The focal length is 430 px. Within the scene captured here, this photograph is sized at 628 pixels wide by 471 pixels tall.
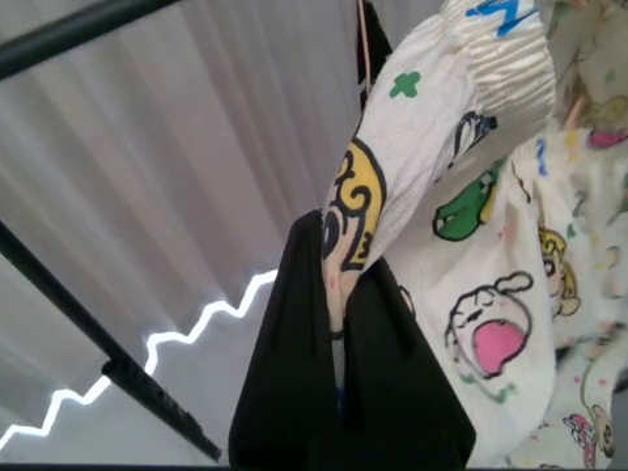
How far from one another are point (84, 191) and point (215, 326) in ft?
2.219

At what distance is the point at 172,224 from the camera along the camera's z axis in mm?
1219

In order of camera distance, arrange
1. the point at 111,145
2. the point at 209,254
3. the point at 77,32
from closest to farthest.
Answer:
the point at 77,32 → the point at 111,145 → the point at 209,254

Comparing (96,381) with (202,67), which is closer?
(202,67)

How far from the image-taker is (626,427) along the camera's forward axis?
3.483 feet

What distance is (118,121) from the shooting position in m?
0.961

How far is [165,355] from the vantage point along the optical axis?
4.735 ft

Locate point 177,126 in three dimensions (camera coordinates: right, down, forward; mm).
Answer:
(-344, -274, 1047)

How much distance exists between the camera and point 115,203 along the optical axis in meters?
1.091

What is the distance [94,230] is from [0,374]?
540mm

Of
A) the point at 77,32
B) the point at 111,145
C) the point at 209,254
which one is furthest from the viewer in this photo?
the point at 209,254

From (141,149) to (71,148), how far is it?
0.159 meters

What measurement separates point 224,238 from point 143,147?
0.424 metres

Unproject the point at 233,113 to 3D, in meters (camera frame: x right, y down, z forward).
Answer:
(-0.215, -0.324, 1.115)

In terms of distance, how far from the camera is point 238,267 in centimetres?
147.4

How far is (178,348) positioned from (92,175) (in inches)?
27.84

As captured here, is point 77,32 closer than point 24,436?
Yes

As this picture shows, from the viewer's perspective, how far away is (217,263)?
1.402m

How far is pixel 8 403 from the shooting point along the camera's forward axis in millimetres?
1237

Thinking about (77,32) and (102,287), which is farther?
(102,287)

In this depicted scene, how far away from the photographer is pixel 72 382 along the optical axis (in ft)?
4.426

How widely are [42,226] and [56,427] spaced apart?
74.6cm

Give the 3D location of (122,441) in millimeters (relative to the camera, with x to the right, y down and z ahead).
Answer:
(-591, 635, 1269)
